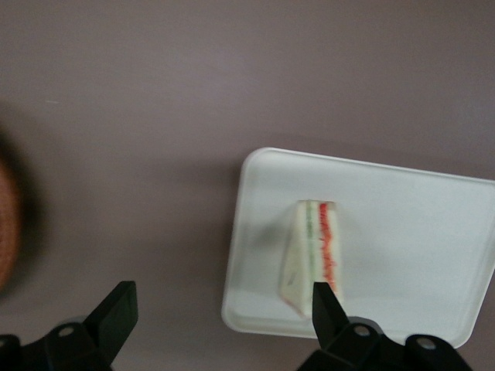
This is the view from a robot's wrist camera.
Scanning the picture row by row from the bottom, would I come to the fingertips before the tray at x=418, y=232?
yes
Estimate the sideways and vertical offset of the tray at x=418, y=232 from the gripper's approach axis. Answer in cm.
right: 25; down: 5
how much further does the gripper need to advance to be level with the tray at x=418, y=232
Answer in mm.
248
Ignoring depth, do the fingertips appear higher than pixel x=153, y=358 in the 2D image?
yes
